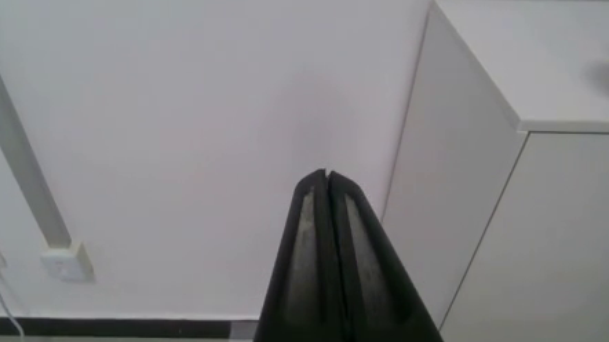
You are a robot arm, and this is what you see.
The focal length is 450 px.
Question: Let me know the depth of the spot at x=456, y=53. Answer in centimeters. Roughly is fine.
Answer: 50 cm

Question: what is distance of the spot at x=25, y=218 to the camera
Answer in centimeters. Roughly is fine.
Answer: 80 cm

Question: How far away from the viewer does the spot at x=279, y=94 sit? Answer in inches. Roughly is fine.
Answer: 26 in

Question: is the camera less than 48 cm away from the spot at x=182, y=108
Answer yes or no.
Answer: no

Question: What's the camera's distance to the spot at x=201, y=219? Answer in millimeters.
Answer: 816 mm

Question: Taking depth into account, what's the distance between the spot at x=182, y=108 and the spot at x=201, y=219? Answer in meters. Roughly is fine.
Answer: 0.23 m

